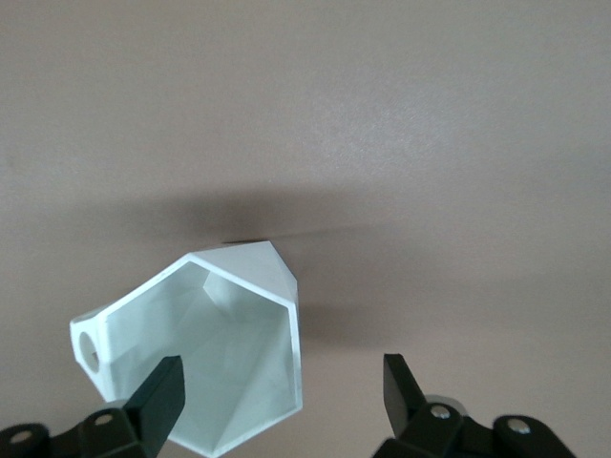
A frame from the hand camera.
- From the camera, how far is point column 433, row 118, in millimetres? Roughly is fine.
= 227
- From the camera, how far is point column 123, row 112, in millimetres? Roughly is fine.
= 232
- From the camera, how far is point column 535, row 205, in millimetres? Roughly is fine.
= 233
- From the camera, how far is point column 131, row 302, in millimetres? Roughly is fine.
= 158
